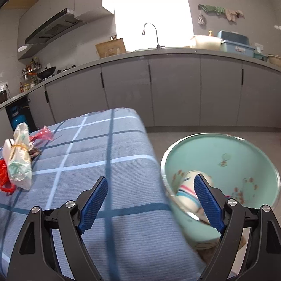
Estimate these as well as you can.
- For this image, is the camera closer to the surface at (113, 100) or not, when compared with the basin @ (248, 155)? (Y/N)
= N.
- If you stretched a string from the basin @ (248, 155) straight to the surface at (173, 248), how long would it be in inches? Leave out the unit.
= 10
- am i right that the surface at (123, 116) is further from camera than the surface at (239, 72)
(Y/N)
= N.
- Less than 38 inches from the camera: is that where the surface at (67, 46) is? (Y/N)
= N.
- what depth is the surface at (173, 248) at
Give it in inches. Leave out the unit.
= 4
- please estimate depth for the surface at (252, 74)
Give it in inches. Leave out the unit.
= 30
